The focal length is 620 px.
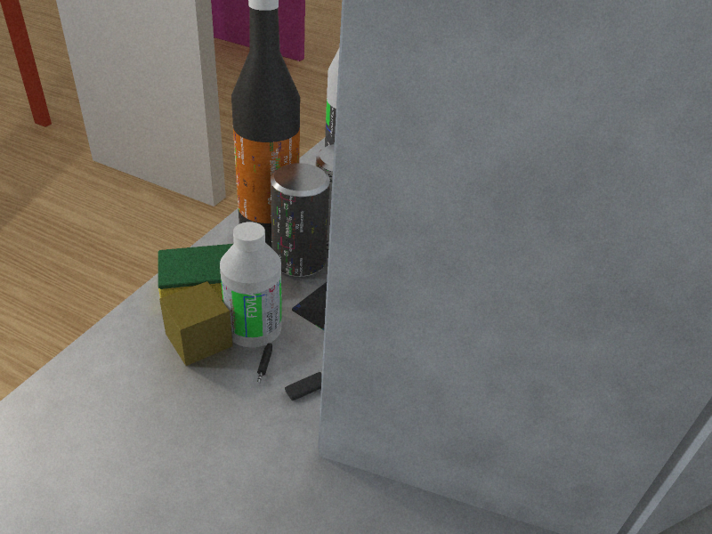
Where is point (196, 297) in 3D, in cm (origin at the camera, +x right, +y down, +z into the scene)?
(-16.2, 3.1, 62.9)

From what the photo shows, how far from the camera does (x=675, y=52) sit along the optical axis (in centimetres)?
27.6

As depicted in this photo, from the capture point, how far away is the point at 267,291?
0.610 m

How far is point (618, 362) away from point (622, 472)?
0.361 ft

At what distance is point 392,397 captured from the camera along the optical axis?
0.479m

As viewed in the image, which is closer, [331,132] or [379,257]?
[379,257]

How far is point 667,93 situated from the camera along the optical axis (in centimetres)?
28.7

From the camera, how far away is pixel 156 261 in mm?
1999

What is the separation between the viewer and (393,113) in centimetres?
33.5

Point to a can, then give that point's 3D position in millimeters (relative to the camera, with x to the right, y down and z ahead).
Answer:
[300,217], at (-61, -54, 683)

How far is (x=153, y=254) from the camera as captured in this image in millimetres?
2022

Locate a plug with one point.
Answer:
(304, 386)

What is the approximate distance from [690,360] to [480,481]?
0.206 metres

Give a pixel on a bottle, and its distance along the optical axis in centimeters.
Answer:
(252, 287), 59.8 centimeters

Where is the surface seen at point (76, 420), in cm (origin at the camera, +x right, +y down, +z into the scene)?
(-25.6, 14.1, 56.9)

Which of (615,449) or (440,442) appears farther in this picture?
(440,442)

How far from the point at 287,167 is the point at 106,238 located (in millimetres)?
1562

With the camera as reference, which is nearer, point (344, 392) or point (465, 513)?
point (344, 392)

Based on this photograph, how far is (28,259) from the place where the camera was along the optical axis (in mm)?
1962

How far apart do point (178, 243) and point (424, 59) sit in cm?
187.3
